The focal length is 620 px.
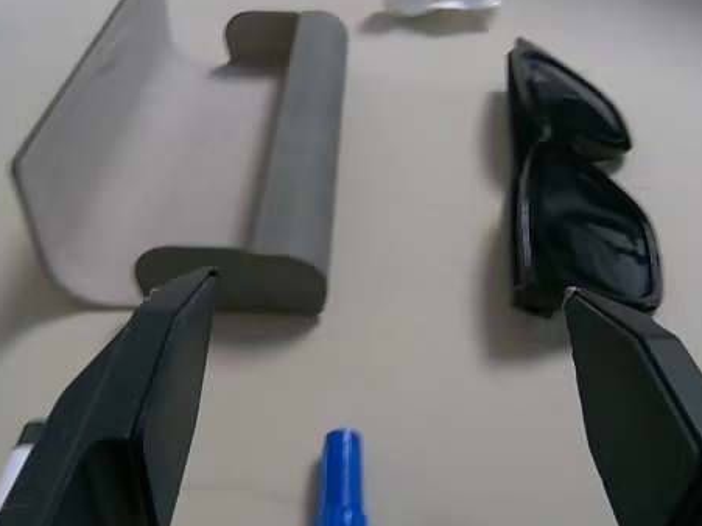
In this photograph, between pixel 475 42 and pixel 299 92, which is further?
pixel 475 42

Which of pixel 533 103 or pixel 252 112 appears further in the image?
pixel 252 112

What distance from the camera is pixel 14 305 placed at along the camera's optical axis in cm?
19.8

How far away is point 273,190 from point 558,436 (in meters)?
0.111

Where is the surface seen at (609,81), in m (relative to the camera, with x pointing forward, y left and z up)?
(0.292, -0.122, 0.086)

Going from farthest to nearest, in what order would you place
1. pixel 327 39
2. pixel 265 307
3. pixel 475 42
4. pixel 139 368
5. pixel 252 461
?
pixel 475 42 > pixel 327 39 > pixel 265 307 > pixel 252 461 > pixel 139 368

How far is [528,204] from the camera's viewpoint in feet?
0.656

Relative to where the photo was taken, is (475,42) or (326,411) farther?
(475,42)

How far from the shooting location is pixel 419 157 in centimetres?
25.2

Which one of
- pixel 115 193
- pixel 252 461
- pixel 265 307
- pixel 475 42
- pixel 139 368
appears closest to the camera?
pixel 139 368

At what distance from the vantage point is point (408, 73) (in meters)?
0.297

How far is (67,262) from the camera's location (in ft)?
0.642

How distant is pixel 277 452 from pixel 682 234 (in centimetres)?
16.3

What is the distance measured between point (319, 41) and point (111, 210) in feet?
0.372

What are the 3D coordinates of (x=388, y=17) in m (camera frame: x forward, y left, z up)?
(0.337, -0.020, 0.134)

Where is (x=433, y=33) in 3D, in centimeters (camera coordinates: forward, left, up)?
(32.4, -4.3, 12.1)

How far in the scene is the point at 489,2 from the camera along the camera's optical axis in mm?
331

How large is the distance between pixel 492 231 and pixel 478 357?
2.22 inches

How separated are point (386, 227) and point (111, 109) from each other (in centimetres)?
11.0

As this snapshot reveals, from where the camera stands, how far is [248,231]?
8.72 inches

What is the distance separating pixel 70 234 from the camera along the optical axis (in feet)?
0.648

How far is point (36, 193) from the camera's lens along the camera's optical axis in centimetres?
17.1
